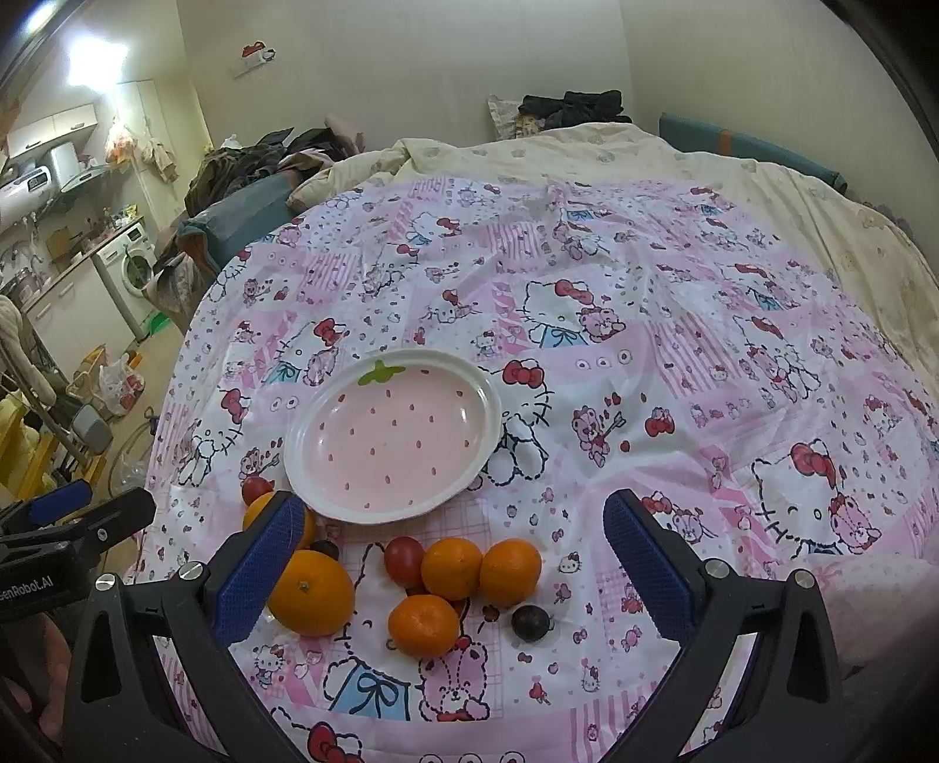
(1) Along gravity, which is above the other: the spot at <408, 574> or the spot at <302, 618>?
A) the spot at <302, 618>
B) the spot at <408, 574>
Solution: A
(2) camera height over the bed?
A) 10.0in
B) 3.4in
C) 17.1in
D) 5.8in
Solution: A
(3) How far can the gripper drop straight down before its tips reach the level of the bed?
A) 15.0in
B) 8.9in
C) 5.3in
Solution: C
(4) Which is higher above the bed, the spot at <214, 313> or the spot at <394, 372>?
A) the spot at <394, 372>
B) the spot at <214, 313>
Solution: B
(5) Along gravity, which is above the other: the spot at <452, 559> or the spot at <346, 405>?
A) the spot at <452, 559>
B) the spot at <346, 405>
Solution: A
